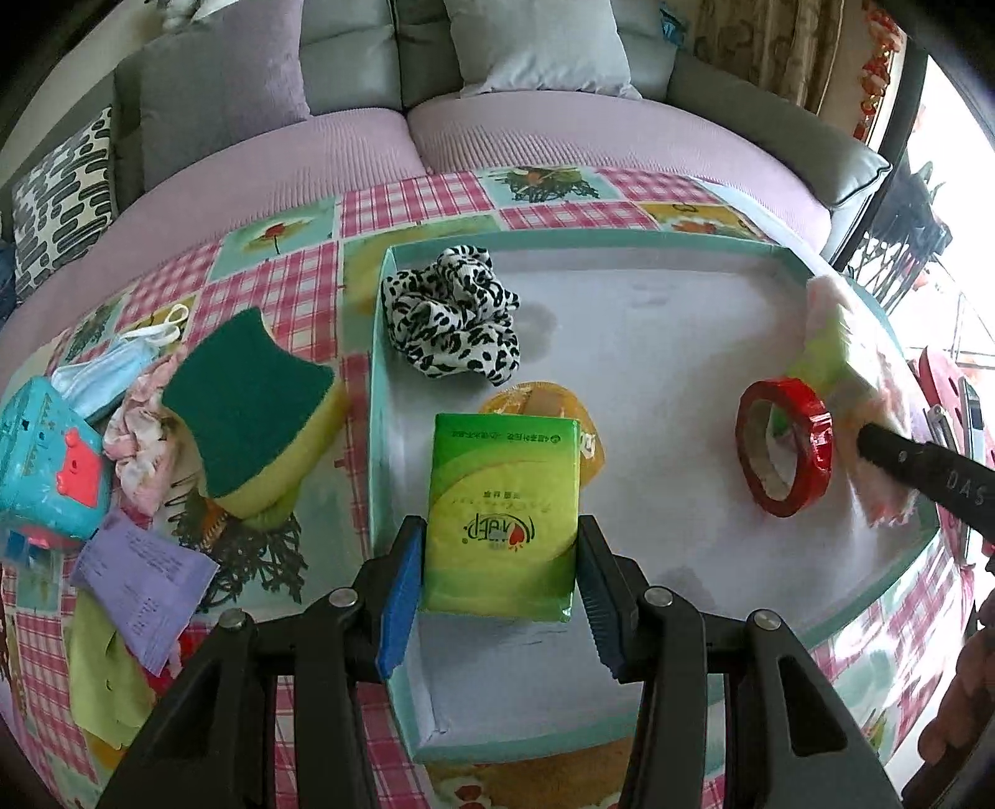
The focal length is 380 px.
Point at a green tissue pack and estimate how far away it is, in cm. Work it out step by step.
Location: (501, 514)
Edges: (496, 616), (509, 415)
Size in pixels = sqrt((509 - 496)**2 + (616 - 415)**2) = 201 px
Real size ~ 6.1 cm
Depth = focal length * real size / size in pixels = 380 * 6.1 / 201 = 11.5 cm
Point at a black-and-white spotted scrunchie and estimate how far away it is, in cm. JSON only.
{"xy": [451, 327], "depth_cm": 15.3}
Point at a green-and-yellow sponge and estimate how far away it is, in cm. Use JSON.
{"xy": [249, 405], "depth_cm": 13.9}
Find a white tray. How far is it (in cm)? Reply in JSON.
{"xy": [672, 349], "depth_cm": 18.5}
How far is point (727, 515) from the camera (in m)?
0.141
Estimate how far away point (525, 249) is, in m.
0.200
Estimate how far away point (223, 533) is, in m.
0.138
